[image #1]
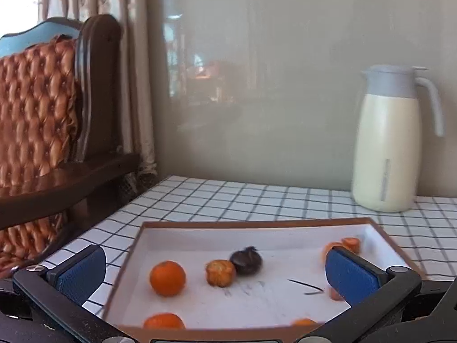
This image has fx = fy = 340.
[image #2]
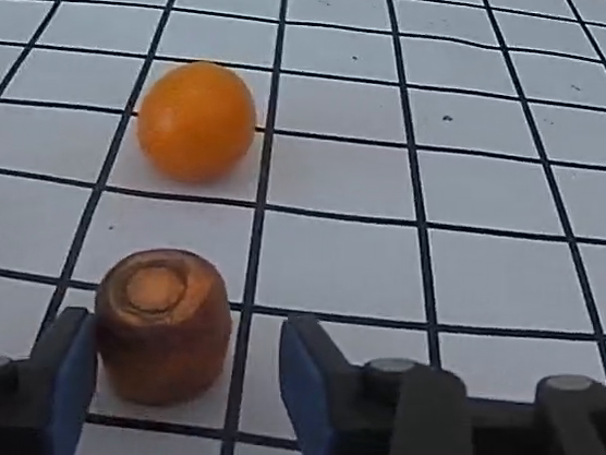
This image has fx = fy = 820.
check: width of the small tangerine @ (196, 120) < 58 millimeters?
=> yes
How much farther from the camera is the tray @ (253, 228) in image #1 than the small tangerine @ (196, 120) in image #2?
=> 230 millimeters
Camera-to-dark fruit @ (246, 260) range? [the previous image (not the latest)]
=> approximately 397 millimeters
